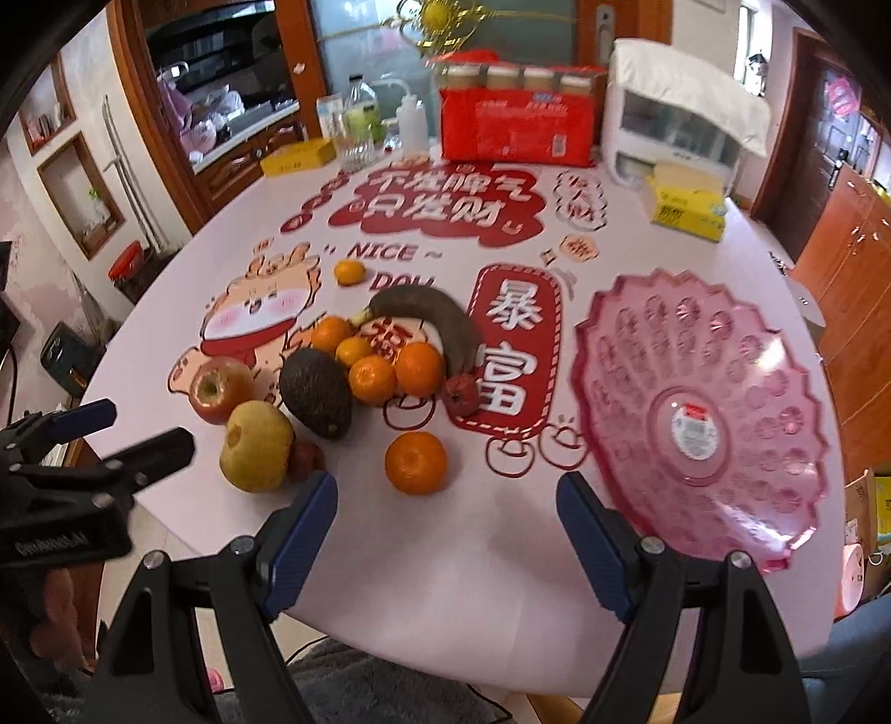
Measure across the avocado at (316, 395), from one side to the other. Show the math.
True size ≈ 5.6 cm
Edge pixels: (295, 417), (345, 367)
Size in pixels = √((345 − 295)² + (417 − 367)²) = 71 px
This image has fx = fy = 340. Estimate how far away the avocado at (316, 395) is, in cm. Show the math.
Depth = focal length × true size ÷ size in pixels = 340 × 5.6 ÷ 71 = 26.8 cm
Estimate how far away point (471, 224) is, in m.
0.421
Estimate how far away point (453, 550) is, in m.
0.222
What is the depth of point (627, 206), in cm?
44.4
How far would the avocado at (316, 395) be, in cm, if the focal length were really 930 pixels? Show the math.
Depth = focal length × true size ÷ size in pixels = 930 × 5.6 ÷ 71 = 73.4 cm
